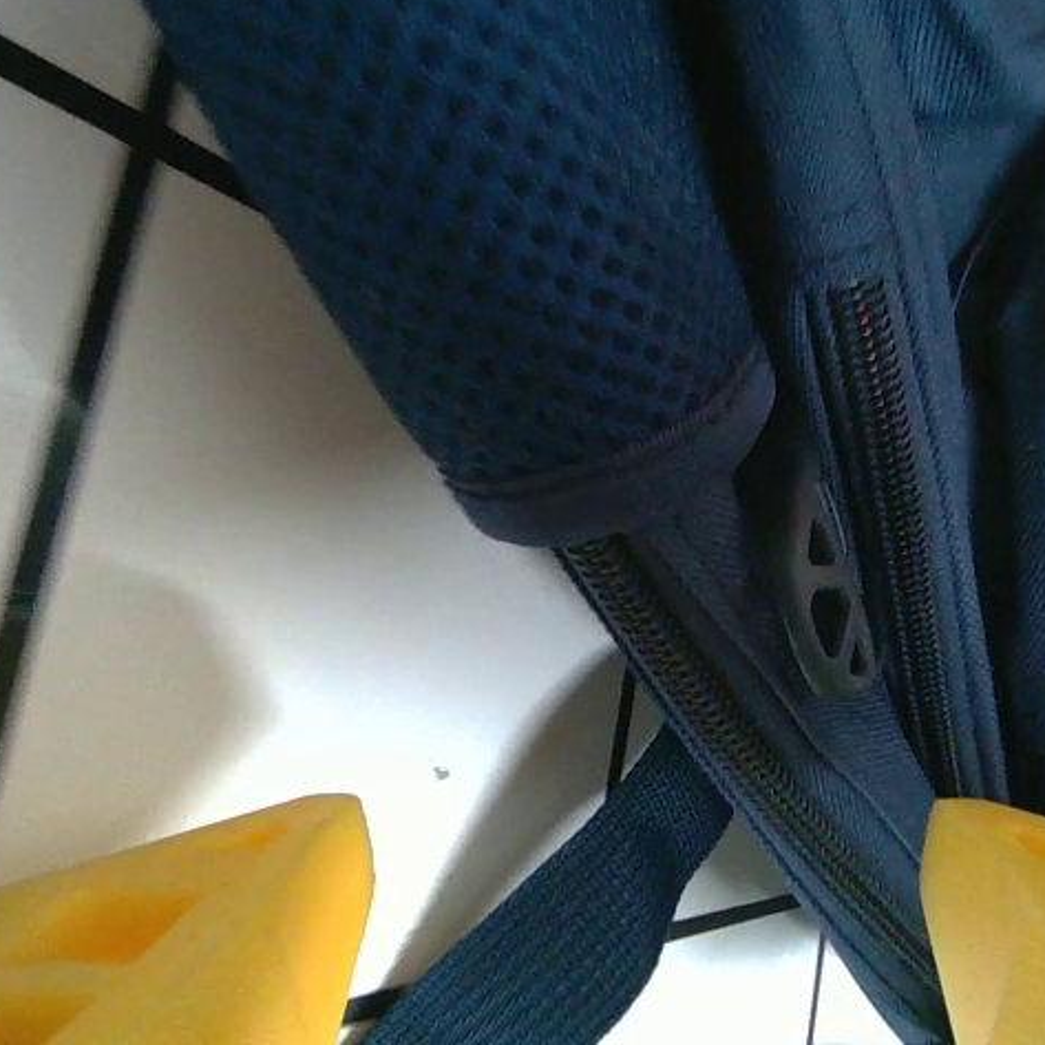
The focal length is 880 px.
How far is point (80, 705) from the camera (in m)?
0.090
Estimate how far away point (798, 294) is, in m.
0.092
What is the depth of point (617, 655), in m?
0.158
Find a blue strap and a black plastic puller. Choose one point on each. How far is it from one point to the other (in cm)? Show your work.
Blue strap: pixel (573, 913), depth ≈ 12.6 cm
Black plastic puller: pixel (818, 584), depth ≈ 10.1 cm
Difference in the image plane ≈ 5.8 cm
Depth difference = 12.6 - 10.1 = 2.5 cm
Straight-line distance = √(difference in the image plane² + depth difference²) = √(5.8² + 2.5²) = 6.3 cm
